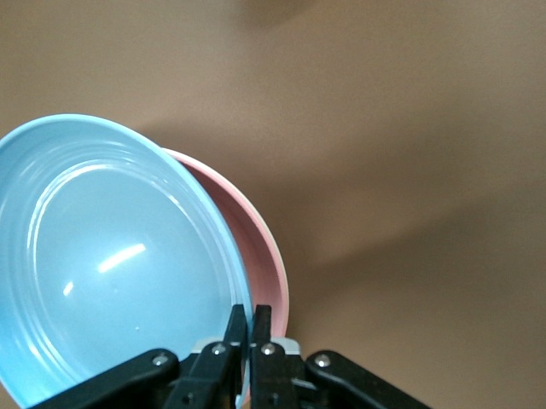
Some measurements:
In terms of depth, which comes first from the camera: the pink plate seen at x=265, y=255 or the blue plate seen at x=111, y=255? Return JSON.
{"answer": "blue plate"}
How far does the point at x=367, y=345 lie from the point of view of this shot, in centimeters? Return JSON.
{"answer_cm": 23.0}
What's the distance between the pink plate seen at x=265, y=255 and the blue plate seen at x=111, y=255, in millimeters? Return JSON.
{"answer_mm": 86}
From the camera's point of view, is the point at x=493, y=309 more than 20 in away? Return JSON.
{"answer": false}
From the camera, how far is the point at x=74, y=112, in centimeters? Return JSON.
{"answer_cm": 23.2}
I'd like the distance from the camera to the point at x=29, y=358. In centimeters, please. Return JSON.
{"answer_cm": 17.3}
